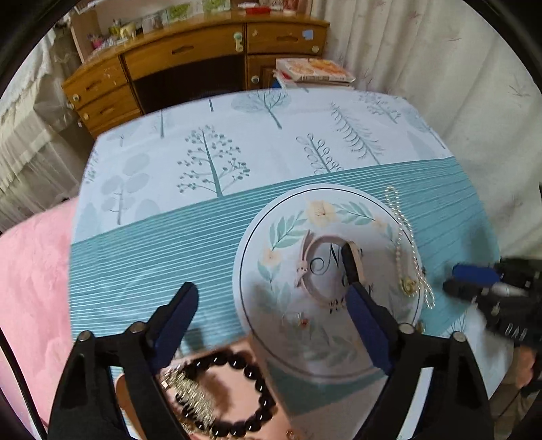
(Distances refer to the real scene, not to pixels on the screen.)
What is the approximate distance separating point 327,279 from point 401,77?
0.60 metres

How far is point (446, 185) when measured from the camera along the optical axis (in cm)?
24.2

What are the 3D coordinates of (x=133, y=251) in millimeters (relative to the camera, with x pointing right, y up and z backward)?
(-145, -23, -187)

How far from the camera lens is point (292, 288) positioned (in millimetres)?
180

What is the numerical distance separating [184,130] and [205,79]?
0.68m

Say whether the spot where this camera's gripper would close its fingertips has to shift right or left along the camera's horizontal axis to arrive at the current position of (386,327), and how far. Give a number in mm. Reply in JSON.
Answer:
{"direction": "right", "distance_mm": 49}

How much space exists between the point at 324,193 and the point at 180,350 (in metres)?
0.22

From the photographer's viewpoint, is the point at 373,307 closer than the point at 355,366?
Yes

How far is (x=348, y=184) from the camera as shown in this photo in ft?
0.75

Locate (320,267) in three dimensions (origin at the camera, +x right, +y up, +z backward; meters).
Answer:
(0.048, -0.035, -0.189)

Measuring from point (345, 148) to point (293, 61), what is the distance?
590 millimetres

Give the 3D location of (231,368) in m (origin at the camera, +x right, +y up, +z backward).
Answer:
(-0.032, -0.118, -0.146)

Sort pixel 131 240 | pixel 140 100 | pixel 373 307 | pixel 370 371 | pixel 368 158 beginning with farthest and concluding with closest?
pixel 140 100 → pixel 368 158 → pixel 131 240 → pixel 370 371 → pixel 373 307

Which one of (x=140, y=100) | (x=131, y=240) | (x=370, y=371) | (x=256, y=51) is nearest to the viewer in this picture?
(x=370, y=371)

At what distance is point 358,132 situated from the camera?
0.27 meters

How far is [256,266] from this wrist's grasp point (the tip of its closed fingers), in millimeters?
58

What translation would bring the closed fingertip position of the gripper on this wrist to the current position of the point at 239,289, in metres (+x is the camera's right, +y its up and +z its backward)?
(-0.026, -0.018, -0.048)

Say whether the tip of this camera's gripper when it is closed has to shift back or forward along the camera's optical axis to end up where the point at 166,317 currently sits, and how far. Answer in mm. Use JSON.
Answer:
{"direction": "back", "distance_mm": 53}

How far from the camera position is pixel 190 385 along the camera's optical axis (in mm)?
128

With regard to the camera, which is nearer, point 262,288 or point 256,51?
point 262,288

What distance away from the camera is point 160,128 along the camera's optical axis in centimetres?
26.0

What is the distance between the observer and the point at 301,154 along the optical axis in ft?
0.80

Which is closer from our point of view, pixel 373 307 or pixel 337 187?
pixel 373 307

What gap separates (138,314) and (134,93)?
37.22 inches

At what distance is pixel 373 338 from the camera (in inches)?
2.94

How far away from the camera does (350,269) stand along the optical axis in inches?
6.89

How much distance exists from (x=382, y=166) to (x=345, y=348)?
0.753ft
